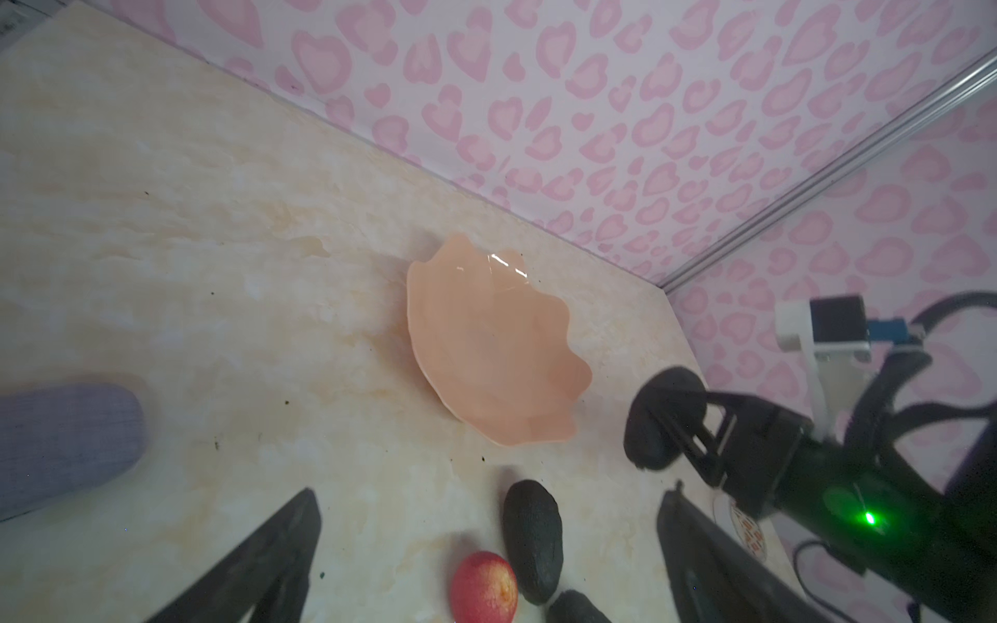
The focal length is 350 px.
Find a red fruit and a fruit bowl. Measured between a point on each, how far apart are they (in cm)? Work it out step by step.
Red fruit: at (483, 587), depth: about 26.4 cm
Fruit bowl: at (503, 370), depth: about 43.9 cm
Gap across the image: about 12.8 cm
Depth gap = 43.9 - 26.4 = 17.5 cm
Straight-line distance = sqrt(gap across the image^2 + depth gap^2) = sqrt(12.8^2 + 17.5^2) = 21.7 cm
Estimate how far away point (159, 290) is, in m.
0.28
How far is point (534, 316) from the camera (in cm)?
48.3
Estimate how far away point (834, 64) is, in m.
0.56
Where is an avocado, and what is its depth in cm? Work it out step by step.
Location: (531, 517)
Edges: (505, 543), (562, 541)
Size in pixels = sqrt((562 - 505)^2 + (543 - 541)^2) = 57 px
Physical size: about 5.2 cm
Depth = focal length * physical size / size in pixels = 350 * 5.2 / 57 = 31.9 cm
